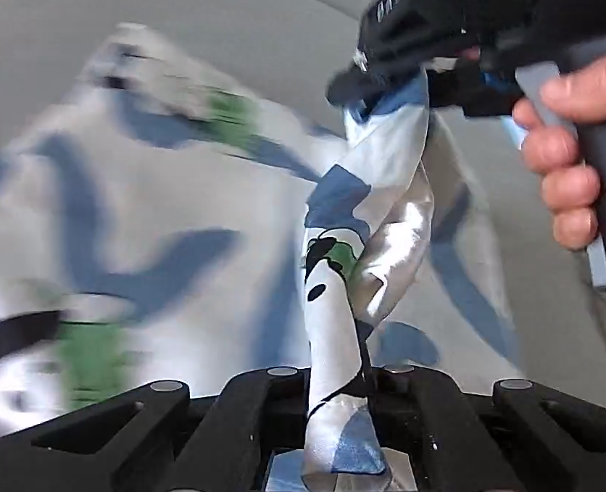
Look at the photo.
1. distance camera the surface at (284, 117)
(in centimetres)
39.8 cm
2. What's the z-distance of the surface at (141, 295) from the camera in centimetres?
23.6 cm
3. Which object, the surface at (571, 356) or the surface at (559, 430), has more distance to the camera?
The surface at (571, 356)
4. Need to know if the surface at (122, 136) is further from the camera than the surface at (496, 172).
No
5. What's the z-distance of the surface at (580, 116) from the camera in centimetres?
17.8 cm
